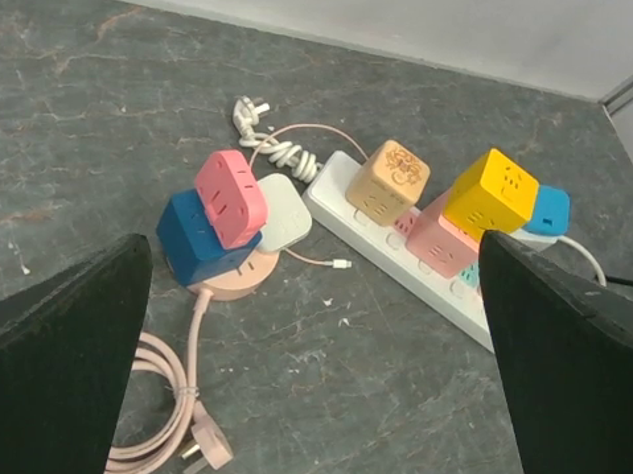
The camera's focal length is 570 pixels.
With y measured upward from the image's bottom edge, is the y of the plug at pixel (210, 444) greater than the y of the blue cube at pixel (200, 259)? -> no
If this photo were mirrored horizontally, on which side of the plug would the gripper appear, right or left? -> left
Sweeping your gaze down the frame from its upper edge, which would you notice first, the white adapter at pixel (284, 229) or the plug? -> the white adapter
